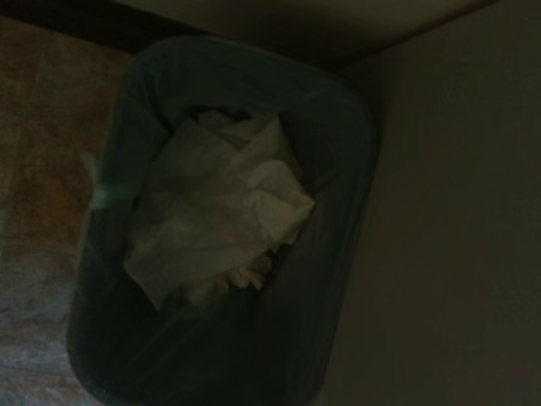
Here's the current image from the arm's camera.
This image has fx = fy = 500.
[request] Compare the depth of pixel (247, 125) and pixel (450, 214). Which is farther?
[reply] pixel (247, 125)
[request] Is pixel (251, 151) farther from the camera than pixel (71, 133)? (Y/N)
[reply] N
[request] What distance separates pixel (414, 375) from the camera? Measure in cm. Leave out the unit.
[reply] 40.3
[request] From where this photo was taken, how far away is pixel (174, 30)? Measure in cm. Leave out the unit.
[reply] 73.3
[request] From pixel (414, 375), how far is pixel (180, 383)? Measure in cm. Leave out the unit.
[reply] 27.1
[request] how about pixel (180, 383), is it farther than 30 centimetres from the camera
(Y/N)
[reply] Y
